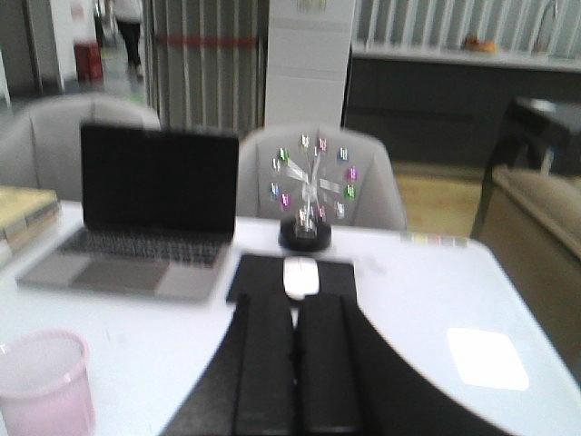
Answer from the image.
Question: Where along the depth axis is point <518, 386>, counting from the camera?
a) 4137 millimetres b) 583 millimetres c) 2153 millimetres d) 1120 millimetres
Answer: b

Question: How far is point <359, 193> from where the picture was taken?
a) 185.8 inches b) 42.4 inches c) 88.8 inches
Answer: b

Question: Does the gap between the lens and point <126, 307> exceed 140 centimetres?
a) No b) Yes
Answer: a

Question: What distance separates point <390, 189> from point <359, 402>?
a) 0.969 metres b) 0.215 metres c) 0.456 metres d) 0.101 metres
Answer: a

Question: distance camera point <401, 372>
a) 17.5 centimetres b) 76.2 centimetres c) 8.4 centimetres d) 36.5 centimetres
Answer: c

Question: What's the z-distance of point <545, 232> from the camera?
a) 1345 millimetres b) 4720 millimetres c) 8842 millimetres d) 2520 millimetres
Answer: a

